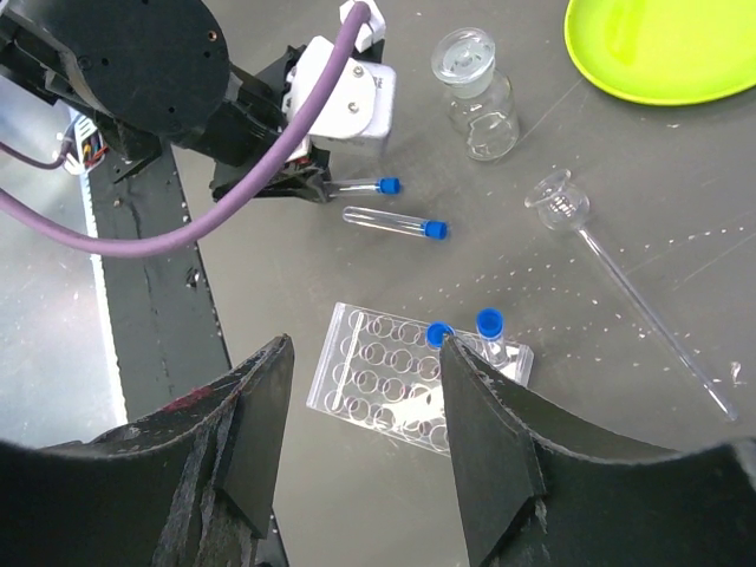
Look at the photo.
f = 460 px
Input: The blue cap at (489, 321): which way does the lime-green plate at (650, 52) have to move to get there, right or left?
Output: Left
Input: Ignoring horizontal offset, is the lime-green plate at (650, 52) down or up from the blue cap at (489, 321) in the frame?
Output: Up
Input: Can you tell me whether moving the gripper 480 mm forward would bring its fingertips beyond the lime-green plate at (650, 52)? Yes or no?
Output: Yes
